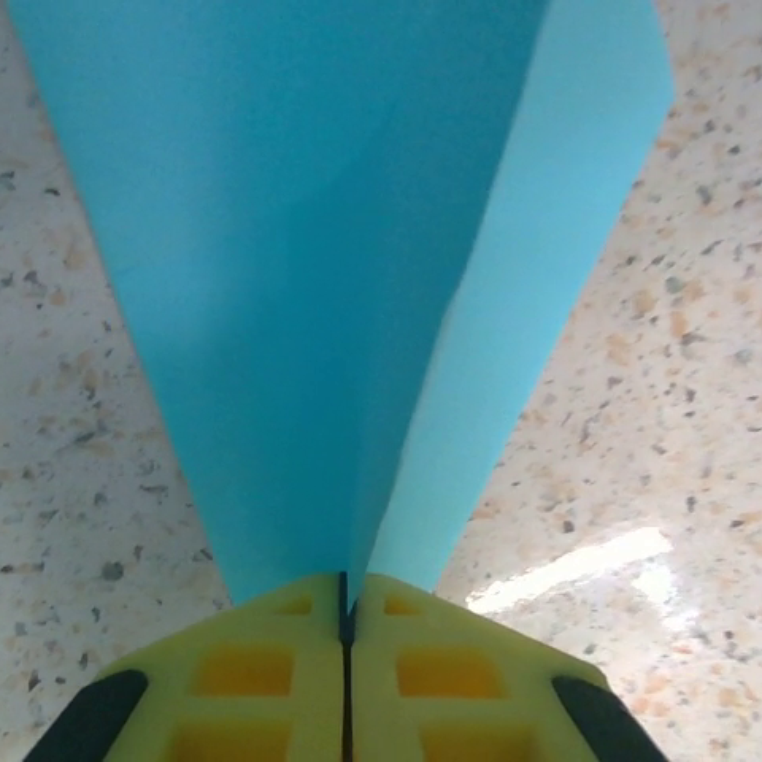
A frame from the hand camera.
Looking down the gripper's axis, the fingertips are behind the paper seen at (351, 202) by 0.035 m.
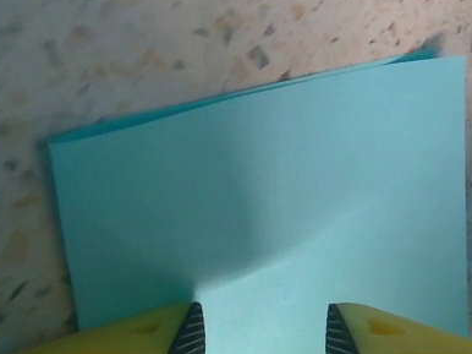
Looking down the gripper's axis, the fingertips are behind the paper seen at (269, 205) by 0.015 m.
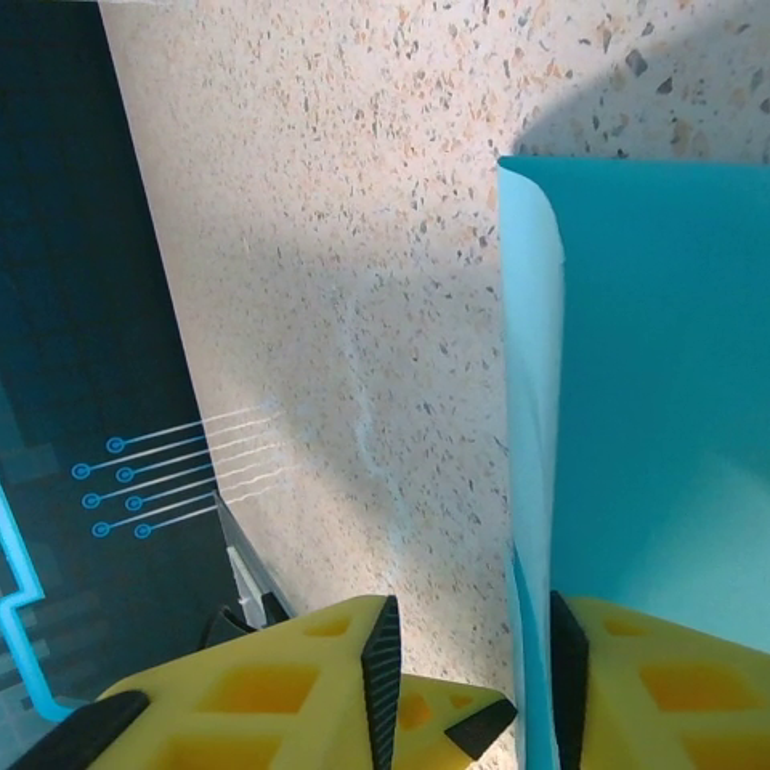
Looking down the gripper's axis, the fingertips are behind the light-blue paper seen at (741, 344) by 0.023 m.
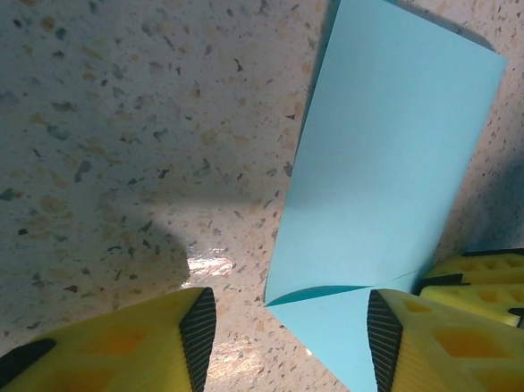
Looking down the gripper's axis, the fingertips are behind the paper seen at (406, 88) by 0.057 m.
